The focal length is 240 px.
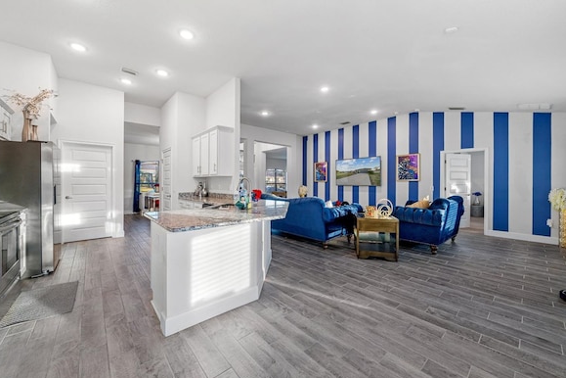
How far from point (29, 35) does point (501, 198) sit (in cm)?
910

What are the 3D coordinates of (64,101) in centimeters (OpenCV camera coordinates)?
(-416, -166, 446)

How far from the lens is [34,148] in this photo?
2.84m

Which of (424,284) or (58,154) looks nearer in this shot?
(424,284)

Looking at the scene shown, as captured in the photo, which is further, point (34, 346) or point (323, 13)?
point (323, 13)

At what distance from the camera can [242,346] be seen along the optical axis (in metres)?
1.74

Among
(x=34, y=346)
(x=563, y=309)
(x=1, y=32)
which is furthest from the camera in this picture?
(x=1, y=32)

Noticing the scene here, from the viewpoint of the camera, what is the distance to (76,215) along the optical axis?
4596 millimetres

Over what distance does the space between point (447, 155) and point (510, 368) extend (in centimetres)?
586

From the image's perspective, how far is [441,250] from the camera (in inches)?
175

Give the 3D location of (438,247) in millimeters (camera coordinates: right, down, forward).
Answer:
(2847, 1075, 4595)

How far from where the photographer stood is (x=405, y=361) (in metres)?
1.65

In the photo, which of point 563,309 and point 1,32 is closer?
point 563,309

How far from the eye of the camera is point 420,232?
14.1 feet

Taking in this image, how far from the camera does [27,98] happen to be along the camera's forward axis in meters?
3.33

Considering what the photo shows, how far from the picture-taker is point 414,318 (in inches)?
85.7

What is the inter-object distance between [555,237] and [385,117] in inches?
174

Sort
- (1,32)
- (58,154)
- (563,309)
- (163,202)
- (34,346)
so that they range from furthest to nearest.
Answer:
(163,202) → (58,154) → (1,32) → (563,309) → (34,346)

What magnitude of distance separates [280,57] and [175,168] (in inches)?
129

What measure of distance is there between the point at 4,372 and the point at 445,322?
3.19 metres

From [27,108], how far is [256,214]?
3501mm

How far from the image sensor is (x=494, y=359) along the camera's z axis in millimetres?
1696

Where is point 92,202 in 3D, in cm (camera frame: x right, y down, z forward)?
(-387, 27, 476)
